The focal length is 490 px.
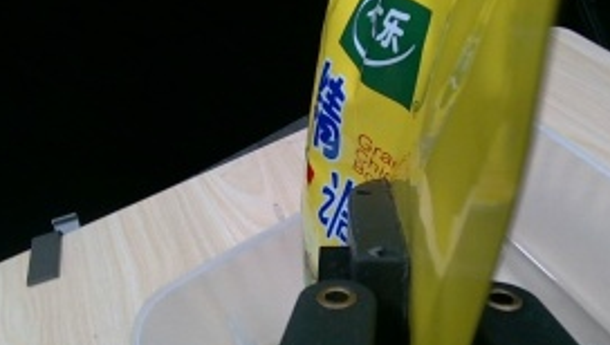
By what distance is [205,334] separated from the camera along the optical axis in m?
0.256

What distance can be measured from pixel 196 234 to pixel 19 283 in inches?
5.05

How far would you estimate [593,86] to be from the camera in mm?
414

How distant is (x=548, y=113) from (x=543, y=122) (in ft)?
0.039

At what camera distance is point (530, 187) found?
285mm

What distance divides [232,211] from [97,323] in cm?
11.8

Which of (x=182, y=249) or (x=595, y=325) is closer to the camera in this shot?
(x=595, y=325)

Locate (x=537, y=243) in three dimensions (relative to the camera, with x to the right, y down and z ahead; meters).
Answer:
(0.150, 0.045, 0.302)

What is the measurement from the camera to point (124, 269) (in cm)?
35.5

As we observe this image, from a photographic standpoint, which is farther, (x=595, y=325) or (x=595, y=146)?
(x=595, y=146)

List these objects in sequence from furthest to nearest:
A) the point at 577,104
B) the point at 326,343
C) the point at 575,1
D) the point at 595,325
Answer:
the point at 575,1 → the point at 577,104 → the point at 595,325 → the point at 326,343

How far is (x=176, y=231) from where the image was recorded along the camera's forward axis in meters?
0.373

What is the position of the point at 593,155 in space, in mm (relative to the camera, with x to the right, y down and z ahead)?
(221, -13, 357)

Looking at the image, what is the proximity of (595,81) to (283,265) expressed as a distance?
33.9cm

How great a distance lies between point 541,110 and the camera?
0.403 m

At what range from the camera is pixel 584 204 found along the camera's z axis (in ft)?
0.840

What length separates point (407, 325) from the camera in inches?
3.07

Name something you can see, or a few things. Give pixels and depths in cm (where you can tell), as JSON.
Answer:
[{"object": "pouch", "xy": [427, 81]}, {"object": "tub", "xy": [608, 249], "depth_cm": 25.2}]
